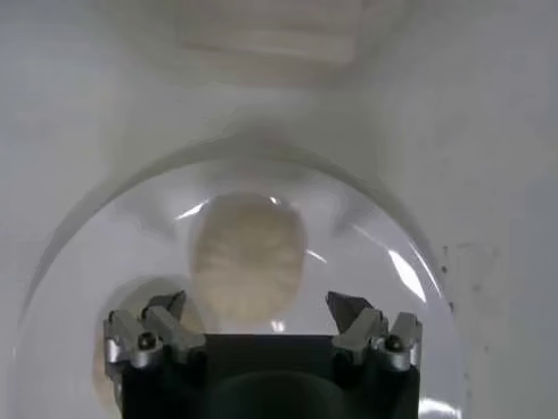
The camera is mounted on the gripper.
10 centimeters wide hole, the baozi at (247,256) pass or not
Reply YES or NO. YES
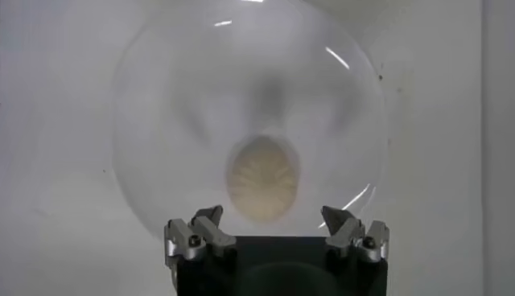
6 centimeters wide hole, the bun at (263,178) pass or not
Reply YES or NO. NO
